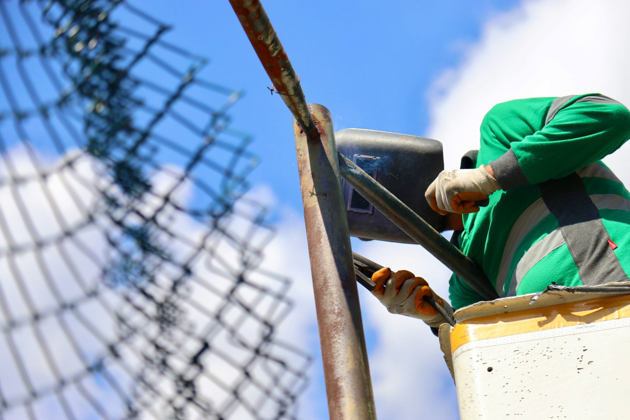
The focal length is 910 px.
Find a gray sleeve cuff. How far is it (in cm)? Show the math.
Position in the image: (508, 171)
Edge pixels: (501, 155), (515, 186)
Span in the image = sqrt((515 - 501)**2 + (186 - 155)**2) = 34 px
Actual span ~ 8.0 cm
Depth = focal length * actual span / span in the image = 910 * 8.0 / 34 = 214.1 cm
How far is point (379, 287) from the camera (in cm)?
241.0
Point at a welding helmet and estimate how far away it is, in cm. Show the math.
Position in the image: (394, 175)
Edge pixels: (387, 132), (392, 240)
Span in the image = sqrt((392 - 387)**2 + (240 - 132)**2) = 108 px
Actual span ~ 30.2 cm
Depth = focal length * actual span / span in the image = 910 * 30.2 / 108 = 254.5 cm
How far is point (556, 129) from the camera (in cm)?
211.7
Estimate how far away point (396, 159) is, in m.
2.52
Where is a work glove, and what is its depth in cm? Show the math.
Position in the image: (408, 296)
Edge pixels: (372, 275), (446, 321)
Span in the image = sqrt((446 - 372)**2 + (321 - 275)**2) = 87 px
Actual span ~ 23.0 cm
Depth = focal length * actual span / span in the image = 910 * 23.0 / 87 = 240.6 cm
